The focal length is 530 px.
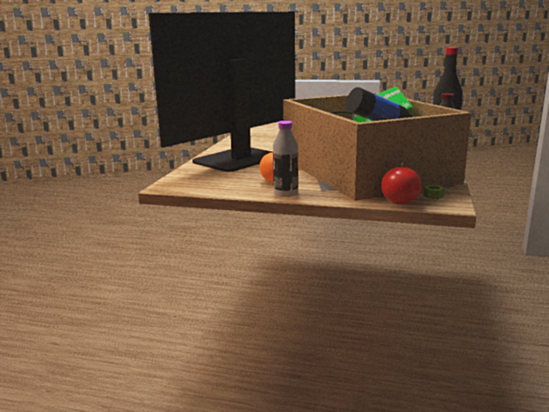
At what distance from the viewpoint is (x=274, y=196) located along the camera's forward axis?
1.211 metres

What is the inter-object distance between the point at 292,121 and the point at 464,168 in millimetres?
456

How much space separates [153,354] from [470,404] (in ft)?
3.280

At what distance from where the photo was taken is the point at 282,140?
1166 mm

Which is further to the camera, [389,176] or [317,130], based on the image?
[317,130]

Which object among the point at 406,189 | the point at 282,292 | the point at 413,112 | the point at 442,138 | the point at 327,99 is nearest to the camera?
the point at 406,189

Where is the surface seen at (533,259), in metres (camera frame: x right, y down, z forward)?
(1.167, 0.242, 2.391)

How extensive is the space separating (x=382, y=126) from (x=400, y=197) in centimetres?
15.9

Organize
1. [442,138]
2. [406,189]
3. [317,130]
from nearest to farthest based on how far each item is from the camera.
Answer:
1. [406,189]
2. [442,138]
3. [317,130]

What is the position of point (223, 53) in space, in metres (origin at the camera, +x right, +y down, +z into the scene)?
(-0.135, -0.402, 1.400)

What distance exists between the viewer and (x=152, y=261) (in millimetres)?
2451

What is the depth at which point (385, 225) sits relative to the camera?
2.815 meters

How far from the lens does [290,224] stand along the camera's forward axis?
112.34 inches

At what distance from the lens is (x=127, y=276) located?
90.85 inches

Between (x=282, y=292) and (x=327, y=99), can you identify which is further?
(x=282, y=292)

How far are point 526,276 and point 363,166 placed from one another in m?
1.444

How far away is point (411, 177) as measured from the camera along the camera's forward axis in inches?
43.48

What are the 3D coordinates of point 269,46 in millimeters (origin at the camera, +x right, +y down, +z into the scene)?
(-14, -457, 1521)

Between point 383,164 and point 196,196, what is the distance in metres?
0.427

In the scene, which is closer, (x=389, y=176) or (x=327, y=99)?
(x=389, y=176)

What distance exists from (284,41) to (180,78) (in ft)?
1.302

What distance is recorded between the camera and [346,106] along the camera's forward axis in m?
1.236

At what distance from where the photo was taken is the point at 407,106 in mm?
1340
